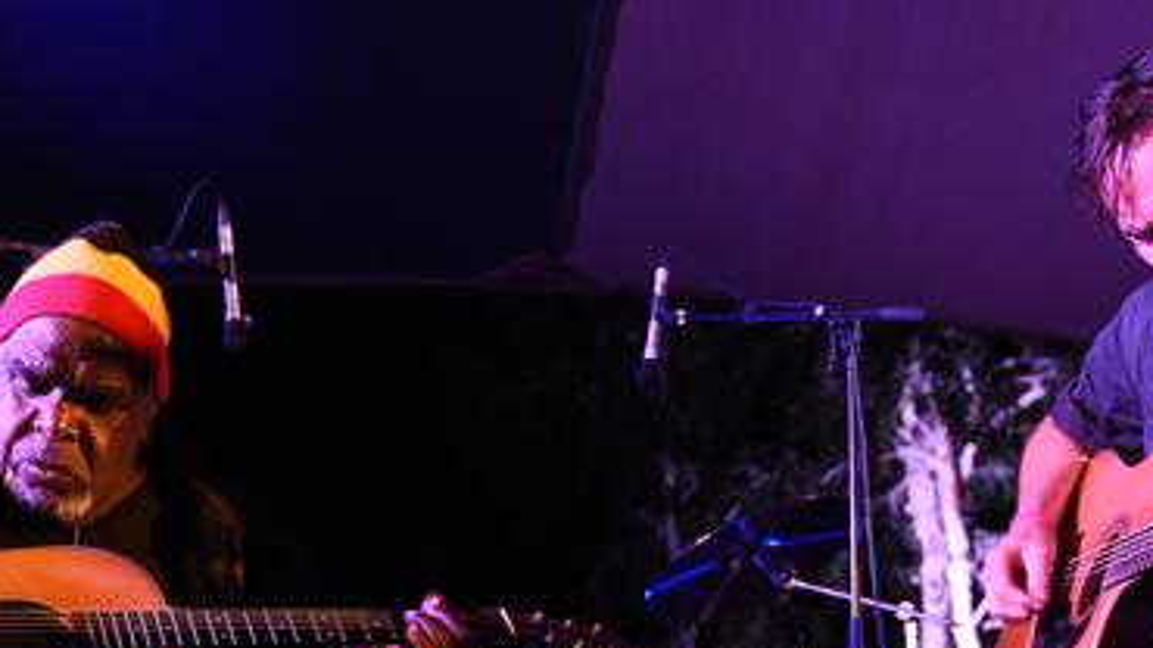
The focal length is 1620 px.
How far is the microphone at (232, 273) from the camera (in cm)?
388.5
